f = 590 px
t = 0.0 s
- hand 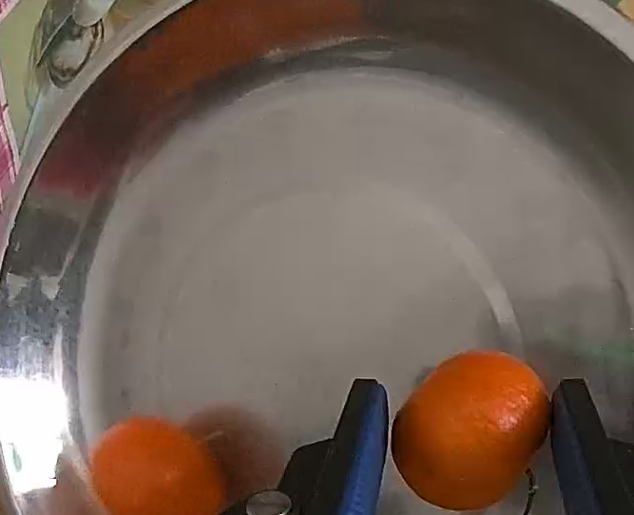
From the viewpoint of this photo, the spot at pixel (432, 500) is 11.9 cm away.
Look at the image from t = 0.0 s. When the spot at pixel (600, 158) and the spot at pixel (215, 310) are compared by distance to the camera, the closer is the spot at pixel (600, 158).
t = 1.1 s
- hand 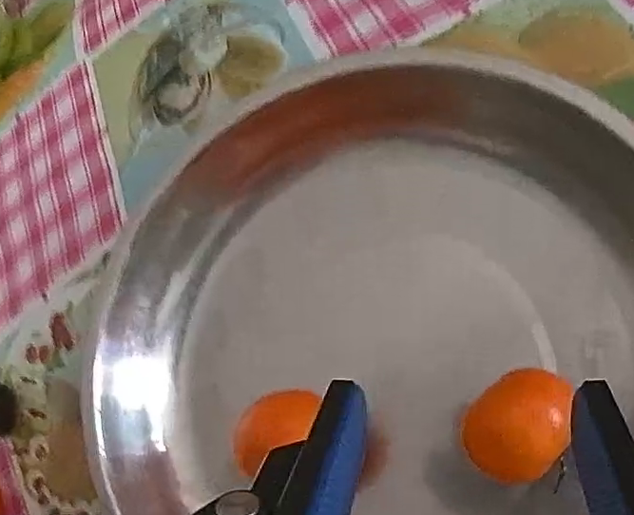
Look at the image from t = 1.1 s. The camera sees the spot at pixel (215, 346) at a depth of 23.1 cm.
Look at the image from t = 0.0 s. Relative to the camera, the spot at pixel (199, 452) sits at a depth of 14.3 cm.
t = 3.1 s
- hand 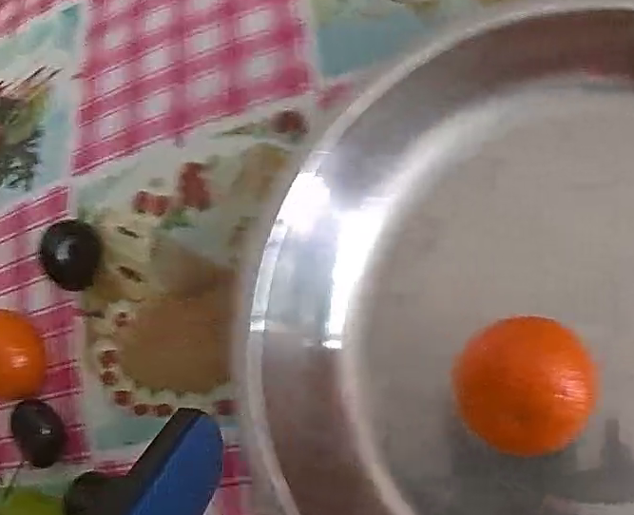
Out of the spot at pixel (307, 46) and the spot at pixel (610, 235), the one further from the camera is the spot at pixel (307, 46).
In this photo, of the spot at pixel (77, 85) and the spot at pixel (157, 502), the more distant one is the spot at pixel (77, 85).
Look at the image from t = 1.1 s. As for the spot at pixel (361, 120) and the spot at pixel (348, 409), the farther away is the spot at pixel (361, 120).
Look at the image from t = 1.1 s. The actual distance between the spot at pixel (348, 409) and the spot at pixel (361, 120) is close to 13.5 cm.
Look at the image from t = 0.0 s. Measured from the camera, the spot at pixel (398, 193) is 15.6 cm away.
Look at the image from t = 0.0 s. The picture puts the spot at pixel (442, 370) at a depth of 12.3 cm.
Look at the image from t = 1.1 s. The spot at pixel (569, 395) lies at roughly 15.1 cm from the camera.
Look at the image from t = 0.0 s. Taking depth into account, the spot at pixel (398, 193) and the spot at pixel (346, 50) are 4.5 cm apart.
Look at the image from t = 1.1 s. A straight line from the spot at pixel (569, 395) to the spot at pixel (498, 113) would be 9.9 cm long.
